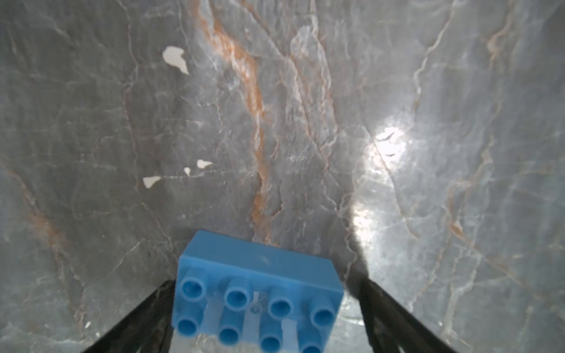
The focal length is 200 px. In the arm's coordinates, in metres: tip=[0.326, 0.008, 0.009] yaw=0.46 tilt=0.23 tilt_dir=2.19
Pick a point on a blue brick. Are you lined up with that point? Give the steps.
Blue brick: pixel (259, 294)
Going straight down, the gripper lands at: (273, 289)
Gap right in the picture ~ -0.004 m
Gap up in the picture ~ 0.014 m, after correcting for the viewing angle (in raw pixels, the point is below the landing spot)
Picture right, in the arm's axes = (cos(yaw), sin(yaw)) = (cos(0.46), sin(0.46)) = (0.896, 0.444)
Picture up, in the arm's axes = (-sin(yaw), cos(yaw)) = (-0.444, 0.896)
Move = gap right * picture right + gap up * picture up = -0.004 * (0.896, 0.444) + 0.014 * (-0.444, 0.896) = (-0.010, 0.011) m
Target = tip + move = (0.326, 0.008) + (-0.010, 0.011) = (0.316, 0.019) m
Distance to move = sqrt((-0.010)**2 + 0.011**2) = 0.015 m
Lined up (within 0.02 m)? 0.015 < 0.02, so yes
